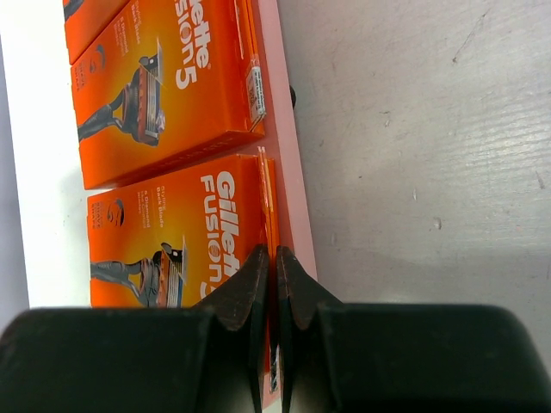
### What is the distance between the camera and the spot at (x=550, y=296)? Report lengths in inches.
4.7

### Which has the larger depth value, the spot at (x=467, y=88) or the spot at (x=380, y=278)?
spot at (x=380, y=278)

### Tell me the distance between the camera and the spot at (x=283, y=35). Report lengths in inches.
7.5

